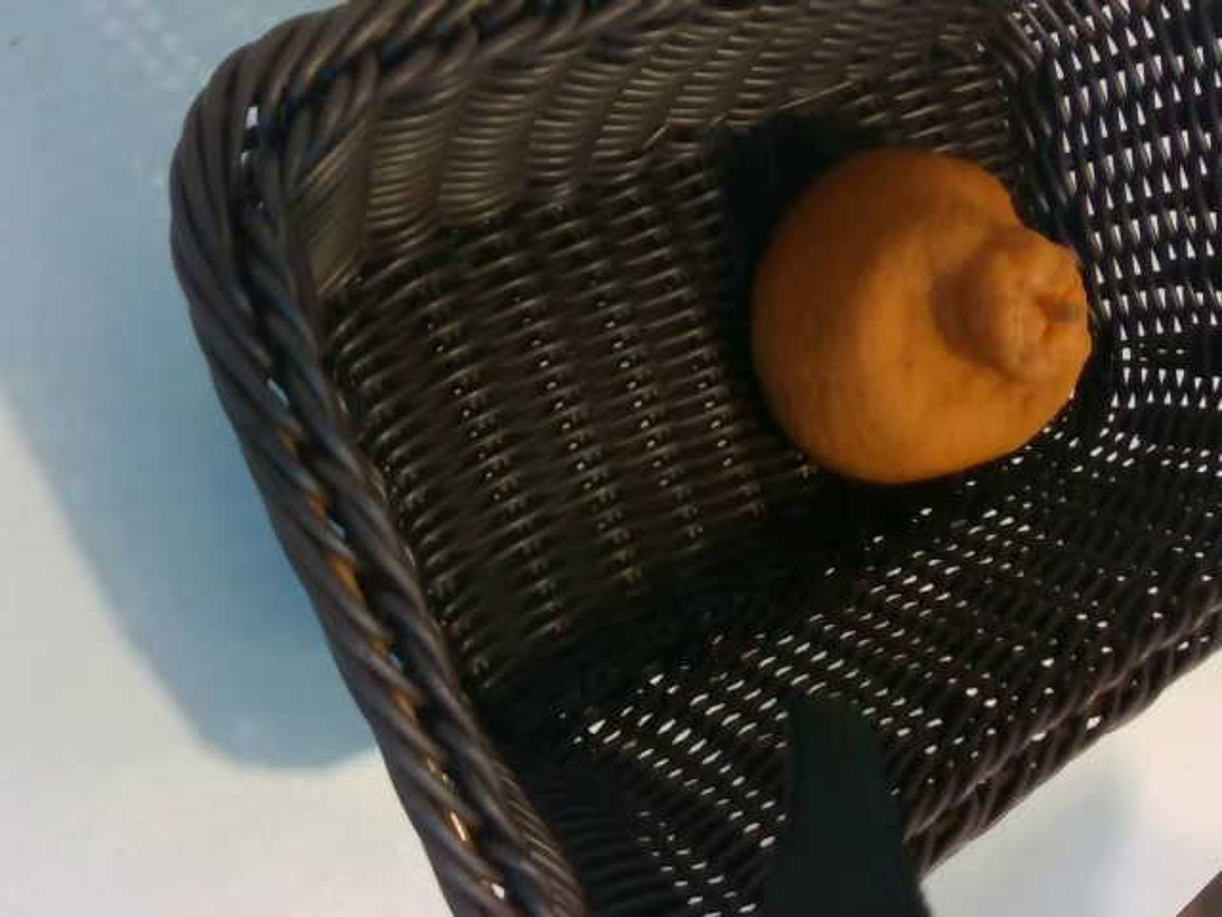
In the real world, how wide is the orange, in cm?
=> 6.3 cm
